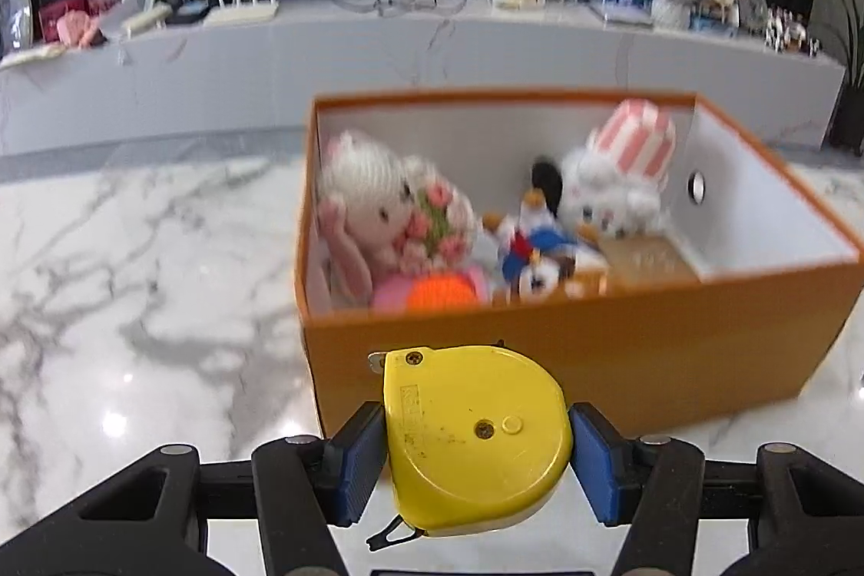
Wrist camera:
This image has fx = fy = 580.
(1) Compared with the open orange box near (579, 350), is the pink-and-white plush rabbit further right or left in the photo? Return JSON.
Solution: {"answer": "left"}
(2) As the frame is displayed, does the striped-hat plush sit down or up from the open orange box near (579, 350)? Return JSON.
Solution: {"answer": "up"}
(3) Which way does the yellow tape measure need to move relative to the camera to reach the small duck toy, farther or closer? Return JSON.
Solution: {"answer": "farther"}
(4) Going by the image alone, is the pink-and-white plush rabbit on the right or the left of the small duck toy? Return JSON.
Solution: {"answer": "left"}
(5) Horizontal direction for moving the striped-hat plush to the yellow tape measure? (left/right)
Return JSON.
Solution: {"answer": "left"}
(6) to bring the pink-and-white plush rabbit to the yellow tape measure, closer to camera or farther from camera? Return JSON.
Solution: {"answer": "closer"}
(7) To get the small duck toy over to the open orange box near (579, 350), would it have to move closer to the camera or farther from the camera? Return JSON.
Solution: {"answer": "closer"}
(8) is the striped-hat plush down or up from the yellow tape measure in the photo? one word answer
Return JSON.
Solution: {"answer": "up"}
